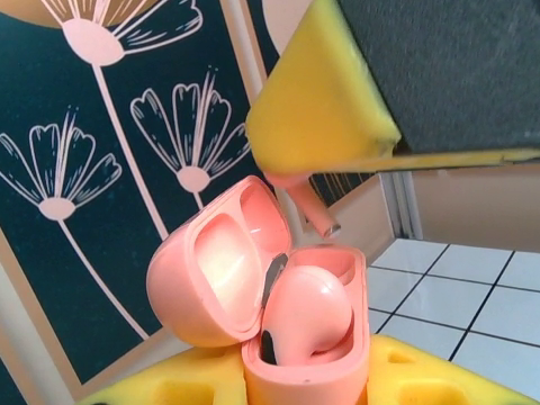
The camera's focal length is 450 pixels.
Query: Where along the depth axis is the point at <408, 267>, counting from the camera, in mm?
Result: 674 mm.
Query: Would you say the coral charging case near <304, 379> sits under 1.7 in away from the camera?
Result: No.
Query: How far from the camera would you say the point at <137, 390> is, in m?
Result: 0.068 m.
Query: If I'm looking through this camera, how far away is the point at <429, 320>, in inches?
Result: 21.5 in.
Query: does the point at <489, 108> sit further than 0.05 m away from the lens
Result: Yes.
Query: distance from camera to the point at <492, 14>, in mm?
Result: 74 mm.
